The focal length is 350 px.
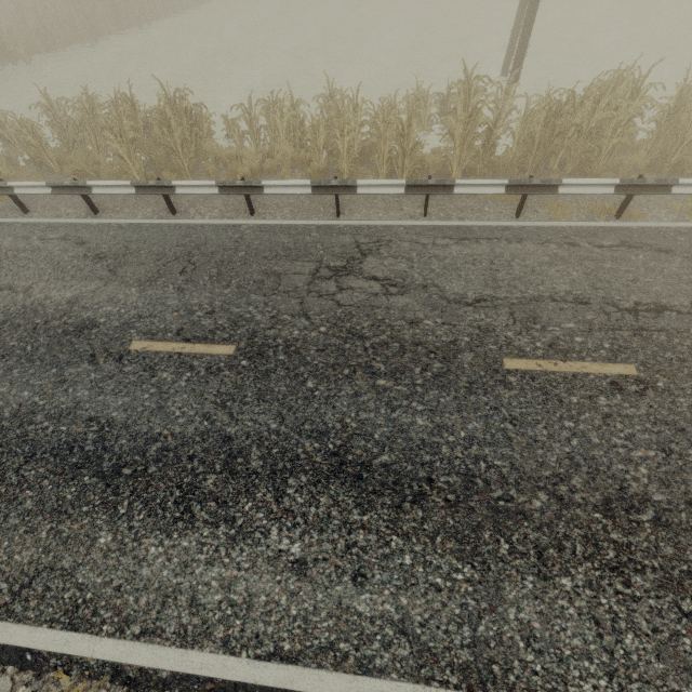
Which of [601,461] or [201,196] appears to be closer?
[601,461]

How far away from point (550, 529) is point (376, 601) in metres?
2.04

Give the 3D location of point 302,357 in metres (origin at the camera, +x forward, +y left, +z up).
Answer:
(5.31, 0.67, -0.17)

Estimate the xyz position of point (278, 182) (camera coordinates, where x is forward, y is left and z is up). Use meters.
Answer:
(7.21, 1.41, 3.42)

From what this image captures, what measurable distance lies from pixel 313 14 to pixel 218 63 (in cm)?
956

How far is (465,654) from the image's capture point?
10.7 feet

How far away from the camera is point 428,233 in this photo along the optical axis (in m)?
7.12

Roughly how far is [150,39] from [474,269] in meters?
27.4

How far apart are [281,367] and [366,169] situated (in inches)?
260

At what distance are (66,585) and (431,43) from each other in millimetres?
24029

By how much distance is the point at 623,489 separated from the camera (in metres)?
3.96

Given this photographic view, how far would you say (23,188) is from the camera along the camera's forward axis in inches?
318

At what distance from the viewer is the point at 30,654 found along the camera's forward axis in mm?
3518

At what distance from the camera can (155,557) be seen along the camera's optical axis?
12.8ft

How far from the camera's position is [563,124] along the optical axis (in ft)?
25.9

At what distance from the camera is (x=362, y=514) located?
13.1 ft

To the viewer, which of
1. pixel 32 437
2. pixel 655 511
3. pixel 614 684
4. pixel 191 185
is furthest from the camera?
pixel 191 185

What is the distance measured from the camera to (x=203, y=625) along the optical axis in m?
3.53

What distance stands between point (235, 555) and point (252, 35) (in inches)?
1111

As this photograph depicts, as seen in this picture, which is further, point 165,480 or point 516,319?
point 516,319

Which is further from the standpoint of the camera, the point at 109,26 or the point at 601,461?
the point at 109,26

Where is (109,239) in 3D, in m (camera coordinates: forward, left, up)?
(7.64, 5.22, 2.35)

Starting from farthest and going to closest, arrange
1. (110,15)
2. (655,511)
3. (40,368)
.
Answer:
(110,15), (40,368), (655,511)
